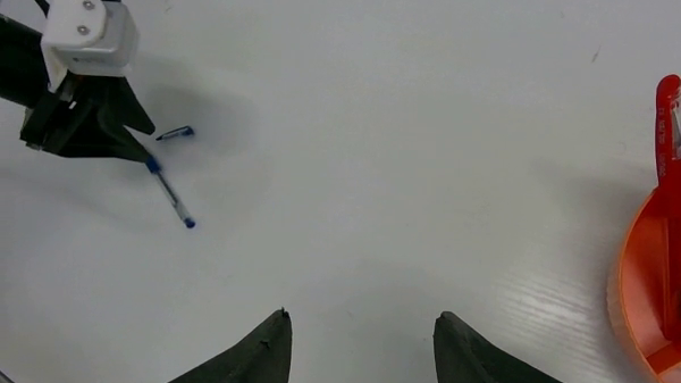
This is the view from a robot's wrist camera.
1. Approach-axis distance from fingertips to the bowl at (653,319), please.
(A) 0.010 meters
(B) 0.065 meters
(C) 0.035 meters
(D) 0.019 meters
B
2. Approach-axis distance from fingertips to the red pen at (670,205), please.
(A) 0.078 meters
(B) 0.223 meters
(C) 0.046 meters
(D) 0.132 meters
A
3. sideways move needed to align with the red pen at (670,205)?
(A) right: 0.150 meters
(B) left: 0.150 meters
A
4. What's the sideways correction so the jaws line up with the bowl at (653,319)?
(A) left: 0.176 meters
(B) right: 0.176 meters
B
